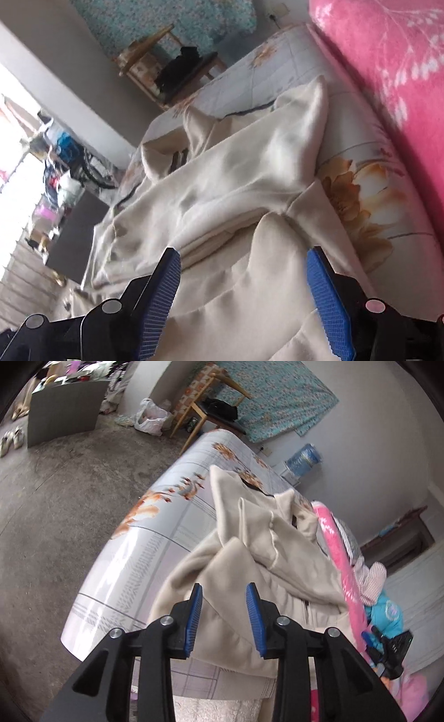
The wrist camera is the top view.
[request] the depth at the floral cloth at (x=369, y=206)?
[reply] Somewhere near 17.2 cm.
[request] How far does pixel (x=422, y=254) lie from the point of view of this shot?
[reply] It's 12.9 cm away.
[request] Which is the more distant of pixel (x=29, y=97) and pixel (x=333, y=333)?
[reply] Pixel (x=29, y=97) is further away.
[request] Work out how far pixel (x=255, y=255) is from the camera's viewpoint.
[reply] Around 21.0 cm.
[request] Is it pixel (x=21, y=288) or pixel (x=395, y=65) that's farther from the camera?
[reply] Pixel (x=21, y=288), it's more distant.
